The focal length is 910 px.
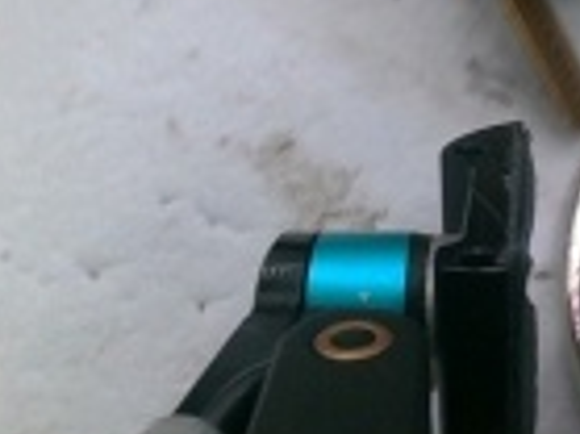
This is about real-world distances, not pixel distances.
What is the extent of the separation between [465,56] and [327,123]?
0.02m

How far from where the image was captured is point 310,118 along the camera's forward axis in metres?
0.13

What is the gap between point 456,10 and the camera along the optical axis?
13.7 centimetres

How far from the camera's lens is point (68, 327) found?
12.6cm

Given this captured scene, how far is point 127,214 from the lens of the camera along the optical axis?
131 mm

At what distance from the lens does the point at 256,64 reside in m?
0.14

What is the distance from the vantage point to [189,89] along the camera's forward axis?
0.14 metres

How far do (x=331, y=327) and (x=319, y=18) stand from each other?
75mm

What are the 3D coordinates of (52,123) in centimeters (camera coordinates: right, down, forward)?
(-3.2, -1.3, 13.8)

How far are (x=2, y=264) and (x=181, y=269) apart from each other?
0.02m

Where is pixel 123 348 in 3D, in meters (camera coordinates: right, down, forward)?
(-0.020, 0.016, 0.124)

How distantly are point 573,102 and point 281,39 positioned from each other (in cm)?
4.5

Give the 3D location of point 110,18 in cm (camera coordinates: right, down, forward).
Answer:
(-2.5, -3.0, 14.4)

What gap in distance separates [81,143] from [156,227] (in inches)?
0.68

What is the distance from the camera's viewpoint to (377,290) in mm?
83

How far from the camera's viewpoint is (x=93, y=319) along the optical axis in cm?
12.6

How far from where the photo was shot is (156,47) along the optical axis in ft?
0.46
